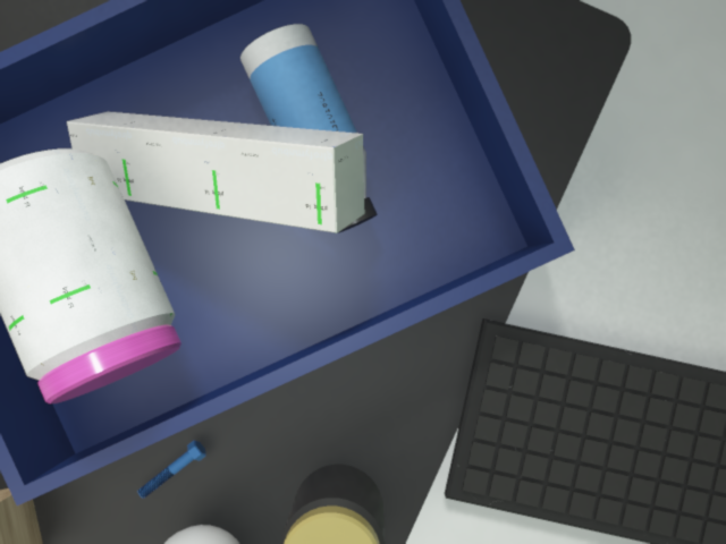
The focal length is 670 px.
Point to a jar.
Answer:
(76, 275)

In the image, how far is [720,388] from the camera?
18.48 inches

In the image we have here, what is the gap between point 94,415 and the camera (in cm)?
49.1

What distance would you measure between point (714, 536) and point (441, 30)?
1.299 feet

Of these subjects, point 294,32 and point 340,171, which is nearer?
point 340,171

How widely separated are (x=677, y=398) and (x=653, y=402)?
17 mm

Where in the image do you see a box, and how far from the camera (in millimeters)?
[230, 167], 394 millimeters

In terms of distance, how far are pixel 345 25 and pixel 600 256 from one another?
249 mm

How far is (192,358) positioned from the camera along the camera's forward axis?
489 millimetres

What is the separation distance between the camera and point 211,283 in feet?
1.603

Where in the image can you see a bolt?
[174,468]

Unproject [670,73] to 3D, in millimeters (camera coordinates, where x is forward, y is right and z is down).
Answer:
(486, 222, -143)

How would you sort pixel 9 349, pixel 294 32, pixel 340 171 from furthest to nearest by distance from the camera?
pixel 9 349, pixel 294 32, pixel 340 171

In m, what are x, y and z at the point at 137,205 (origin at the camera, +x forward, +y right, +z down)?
(0.489, -0.163, -0.048)

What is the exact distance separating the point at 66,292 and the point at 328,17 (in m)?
0.267

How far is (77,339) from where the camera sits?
36.0 centimetres

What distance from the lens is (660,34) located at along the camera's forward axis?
48.6 centimetres

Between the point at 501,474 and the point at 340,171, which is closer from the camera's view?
the point at 340,171

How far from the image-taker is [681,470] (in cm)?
47.0

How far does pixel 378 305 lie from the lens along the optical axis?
487 mm
